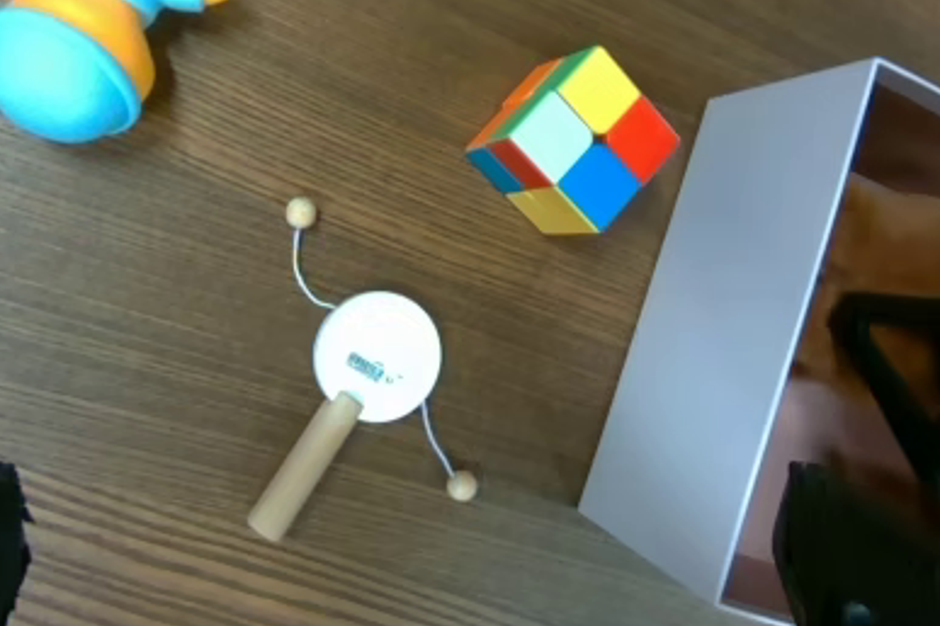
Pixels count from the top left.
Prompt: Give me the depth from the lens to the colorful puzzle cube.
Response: 0.28 m or so.

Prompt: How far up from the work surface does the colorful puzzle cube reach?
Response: Its top is 0.05 m up.

